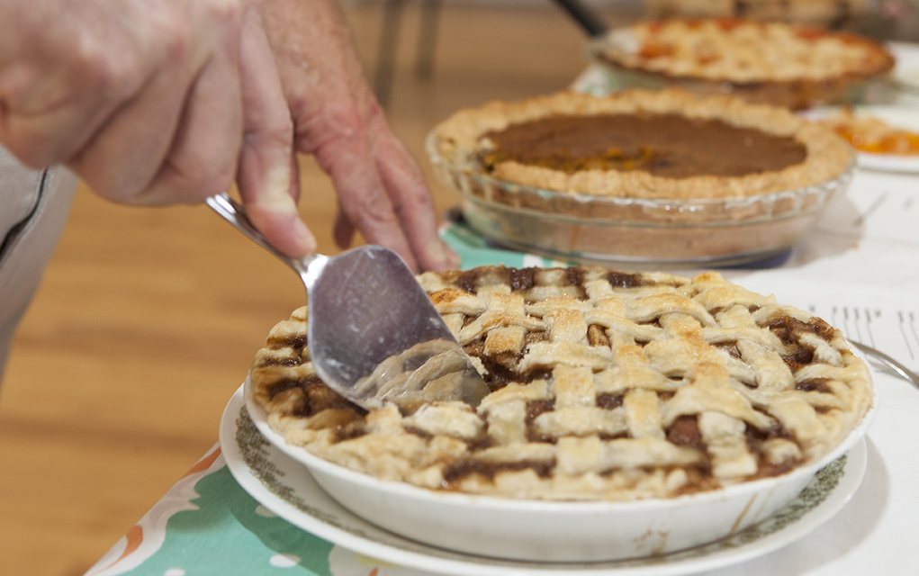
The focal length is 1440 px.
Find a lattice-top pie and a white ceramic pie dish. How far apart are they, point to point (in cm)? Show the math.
Lattice-top pie: pixel (590, 391), depth ~ 54.8 cm
White ceramic pie dish: pixel (553, 517), depth ~ 49.4 cm
Gap in the image plane ~ 4.3 cm
Depth gap = 54.8 - 49.4 = 5.4 cm
Distance = sqrt(gap in the image plane**2 + depth gap**2) = sqrt(4.3**2 + 5.4**2) = 6.9 cm
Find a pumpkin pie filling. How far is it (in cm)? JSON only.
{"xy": [644, 144], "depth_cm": 93.2}
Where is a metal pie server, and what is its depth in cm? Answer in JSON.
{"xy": [374, 326], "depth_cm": 57.7}
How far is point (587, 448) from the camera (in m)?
0.51
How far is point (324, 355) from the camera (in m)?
0.56
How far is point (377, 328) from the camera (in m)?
0.58
